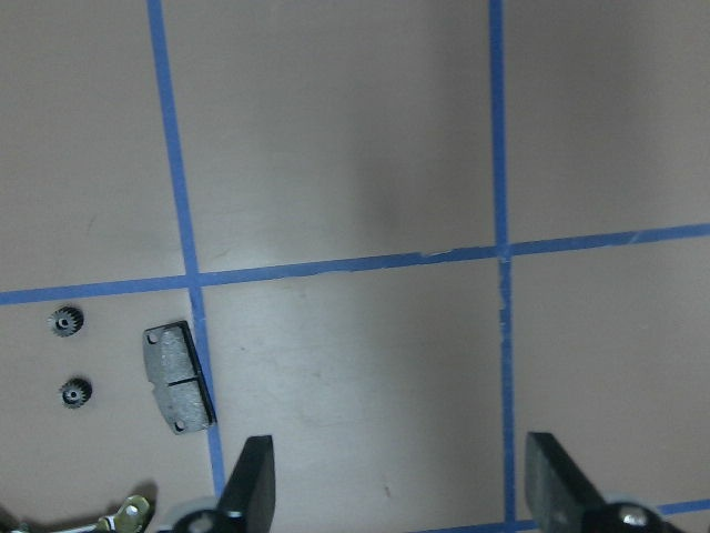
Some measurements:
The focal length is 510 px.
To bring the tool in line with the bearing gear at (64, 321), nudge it left.
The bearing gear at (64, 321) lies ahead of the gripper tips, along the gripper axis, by 265 millimetres.
